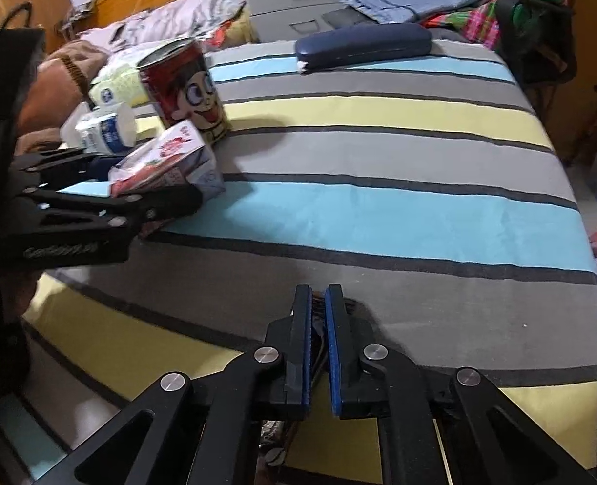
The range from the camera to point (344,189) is 16.6 centimeters.
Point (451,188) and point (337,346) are 11.5 centimeters apart.
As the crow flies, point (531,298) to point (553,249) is 3.5 centimeters.
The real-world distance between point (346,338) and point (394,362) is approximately 1.8 centimeters.
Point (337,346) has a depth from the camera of 8.3 centimeters.
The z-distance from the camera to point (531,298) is 10.5 centimeters.
